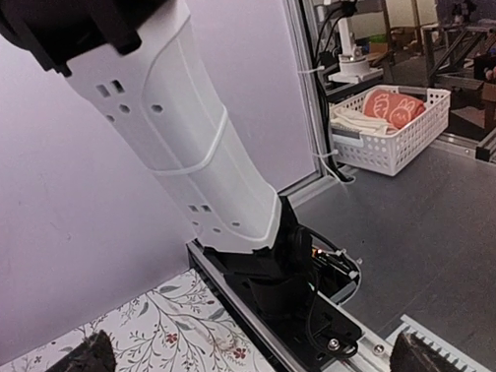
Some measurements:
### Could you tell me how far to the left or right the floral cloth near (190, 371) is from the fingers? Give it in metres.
0.068 to the left

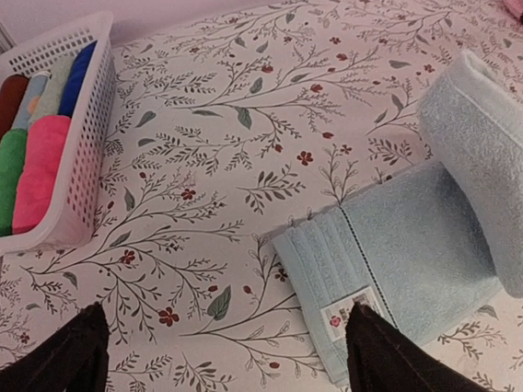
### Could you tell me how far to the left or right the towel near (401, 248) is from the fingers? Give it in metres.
0.159 to the right

